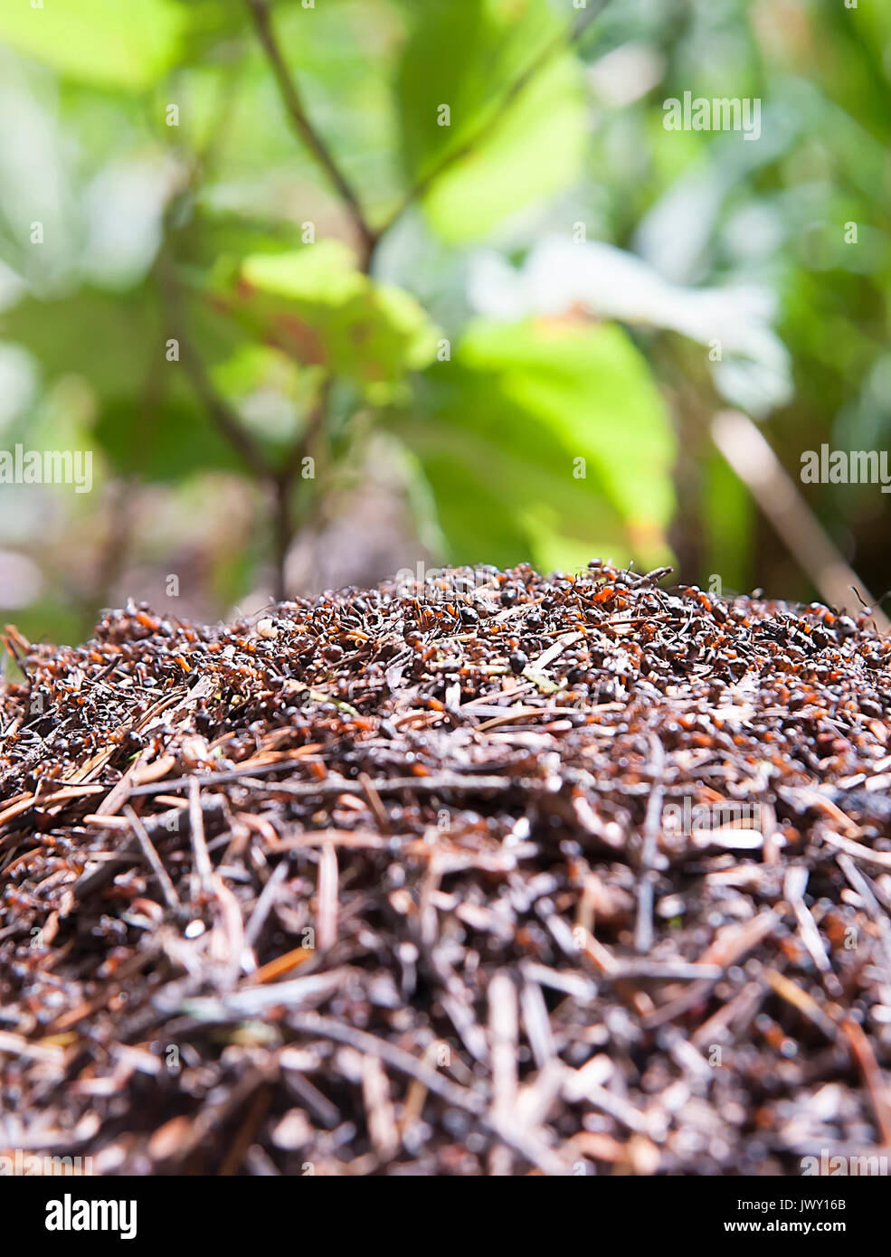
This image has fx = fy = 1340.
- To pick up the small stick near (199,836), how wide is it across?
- 0.2 centimeters
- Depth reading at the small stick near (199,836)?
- 21.3 centimeters
